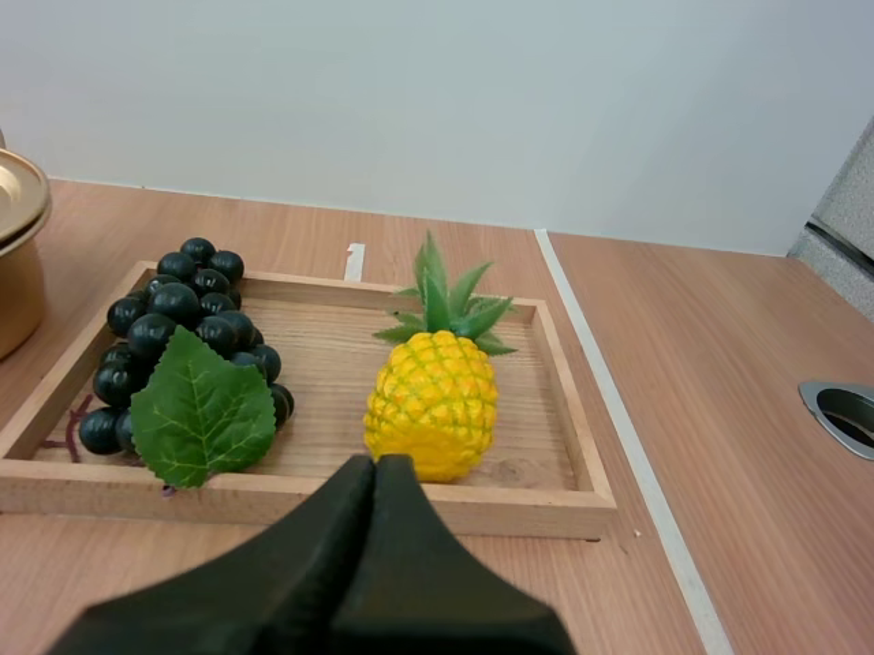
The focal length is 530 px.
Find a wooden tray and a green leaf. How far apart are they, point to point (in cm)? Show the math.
Wooden tray: at (538, 485), depth: about 25.5 cm
Green leaf: at (201, 416), depth: about 20.8 cm
Offset in the image plane: about 14.7 cm
Depth offset = 25.5 - 20.8 = 4.7 cm
Total distance = sqrt(offset in the image plane^2 + depth offset^2) = sqrt(14.7^2 + 4.7^2) = 15.4 cm
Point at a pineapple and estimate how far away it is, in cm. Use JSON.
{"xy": [432, 403], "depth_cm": 21.6}
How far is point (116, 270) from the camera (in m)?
0.354
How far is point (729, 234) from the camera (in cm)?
50.9
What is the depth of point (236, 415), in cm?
21.5
